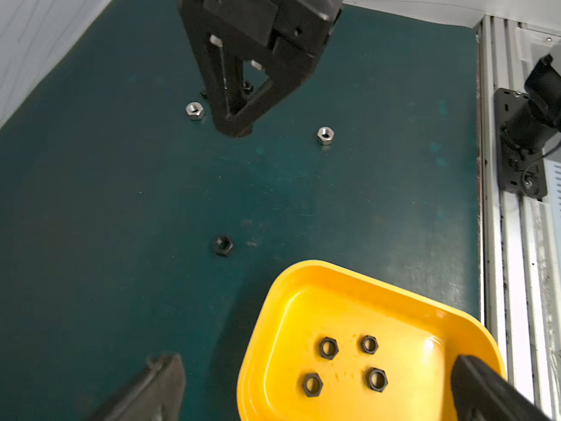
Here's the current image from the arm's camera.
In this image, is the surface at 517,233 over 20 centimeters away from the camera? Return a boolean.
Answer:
True
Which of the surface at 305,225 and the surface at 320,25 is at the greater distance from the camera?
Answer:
The surface at 305,225
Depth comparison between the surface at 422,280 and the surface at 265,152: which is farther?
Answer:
The surface at 265,152
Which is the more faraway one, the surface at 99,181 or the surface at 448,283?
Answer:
The surface at 99,181
